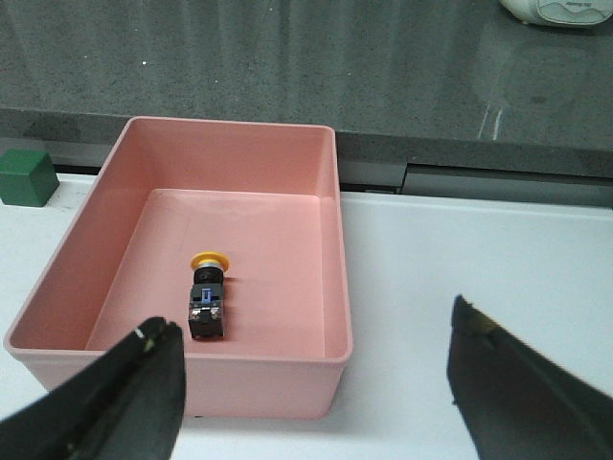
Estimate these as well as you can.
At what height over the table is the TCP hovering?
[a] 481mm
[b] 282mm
[b]
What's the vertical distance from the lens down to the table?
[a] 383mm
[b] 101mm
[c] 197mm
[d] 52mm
[a]
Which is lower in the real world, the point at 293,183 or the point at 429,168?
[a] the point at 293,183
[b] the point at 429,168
[a]
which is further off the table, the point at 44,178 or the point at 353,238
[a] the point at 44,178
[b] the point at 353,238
[a]
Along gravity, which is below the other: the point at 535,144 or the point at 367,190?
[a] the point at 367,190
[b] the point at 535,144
[a]
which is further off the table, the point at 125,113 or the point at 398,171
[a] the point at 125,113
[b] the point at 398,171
[a]
